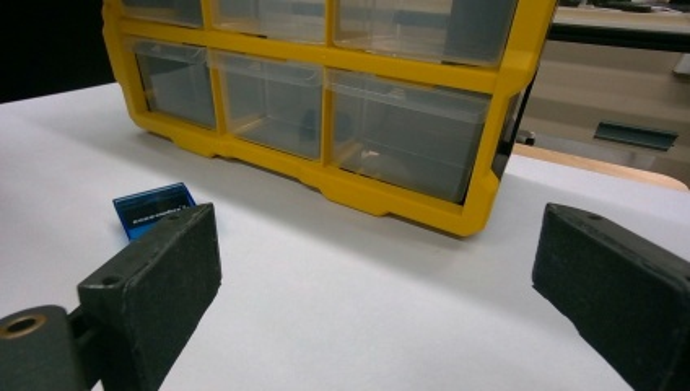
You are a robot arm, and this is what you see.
The surface at (324, 113) appears at a camera distance of 27.6cm.
The depth of the surface at (384, 48) is 23.7cm.
From the lens, the surface at (165, 277) is about 6.9cm away.
Between the surface at (391, 170) and the surface at (404, 302), the one that lies farther from the camera is the surface at (391, 170).
Relative to the camera, the surface at (521, 88) sits at a depth of 20.0cm.
Seen from the camera, the surface at (427, 168) lies at a depth of 26.2cm.
